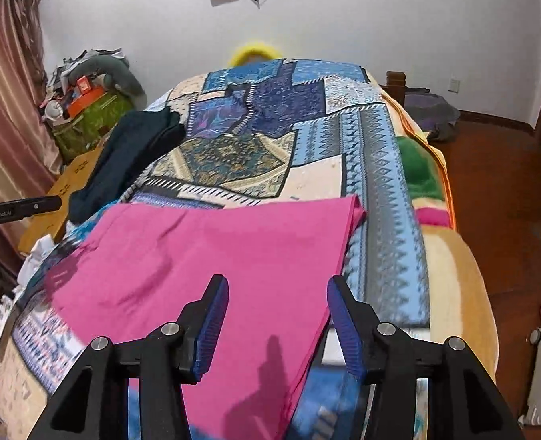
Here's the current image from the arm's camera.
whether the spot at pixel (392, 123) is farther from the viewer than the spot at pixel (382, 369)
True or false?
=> true
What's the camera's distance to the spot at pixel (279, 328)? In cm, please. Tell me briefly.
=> I'd estimate 17.6 centimetres.
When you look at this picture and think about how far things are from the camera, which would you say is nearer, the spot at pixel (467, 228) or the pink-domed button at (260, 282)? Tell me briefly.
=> I don't see any pink-domed button in this image.
